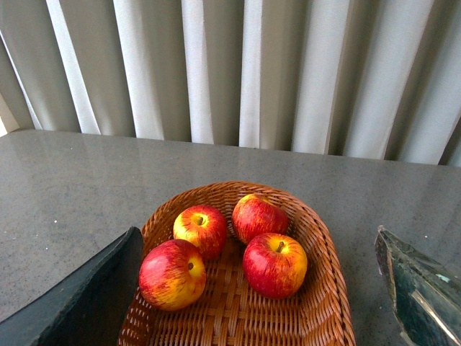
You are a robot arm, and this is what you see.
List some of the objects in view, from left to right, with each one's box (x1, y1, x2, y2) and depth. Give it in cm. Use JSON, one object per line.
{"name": "white curtain", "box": [0, 0, 461, 167], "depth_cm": 60.5}
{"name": "brown wicker basket", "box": [117, 181, 355, 346], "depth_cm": 32.2}
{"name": "red apple", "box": [139, 239, 206, 311], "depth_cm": 28.3}
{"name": "red apple", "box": [174, 205, 227, 260], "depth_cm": 36.4}
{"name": "red apple", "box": [232, 194, 288, 244], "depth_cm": 36.4}
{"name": "red apple", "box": [243, 233, 308, 299], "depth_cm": 30.4}

